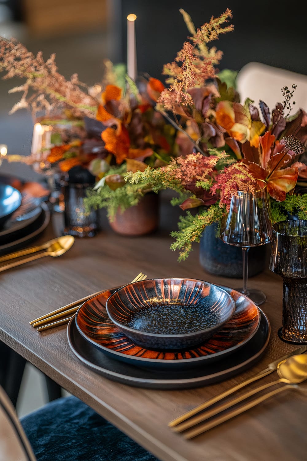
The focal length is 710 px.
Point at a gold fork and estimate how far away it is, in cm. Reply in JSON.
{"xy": [68, 310], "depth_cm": 112.1}
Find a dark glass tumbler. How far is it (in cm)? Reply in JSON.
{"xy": [78, 211], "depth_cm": 145.5}
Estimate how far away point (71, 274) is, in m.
1.28
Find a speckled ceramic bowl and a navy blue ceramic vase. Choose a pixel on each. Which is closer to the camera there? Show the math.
Speckled ceramic bowl: pixel (169, 311), depth ~ 106.4 cm
Navy blue ceramic vase: pixel (227, 256), depth ~ 124.3 cm
Comparison: 106.4 < 124.3
Closer: speckled ceramic bowl
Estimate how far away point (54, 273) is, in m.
1.28
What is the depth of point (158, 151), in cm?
142.2
